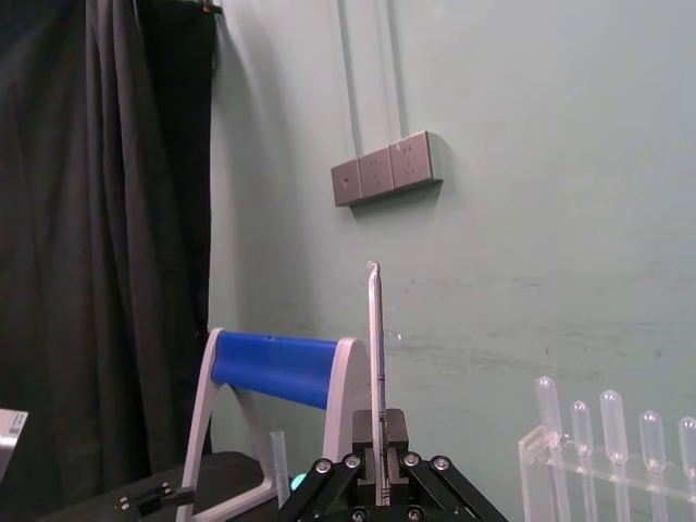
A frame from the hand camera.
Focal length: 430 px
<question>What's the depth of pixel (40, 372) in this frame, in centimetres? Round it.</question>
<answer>Roughly 106 cm.</answer>
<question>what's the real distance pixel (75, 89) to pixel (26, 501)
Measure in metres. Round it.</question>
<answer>Roughly 1.05 m.</answer>
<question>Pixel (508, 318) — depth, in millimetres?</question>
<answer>Roughly 707 mm.</answer>
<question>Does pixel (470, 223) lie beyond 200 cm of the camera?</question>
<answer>No.</answer>
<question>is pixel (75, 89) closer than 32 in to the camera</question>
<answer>No.</answer>
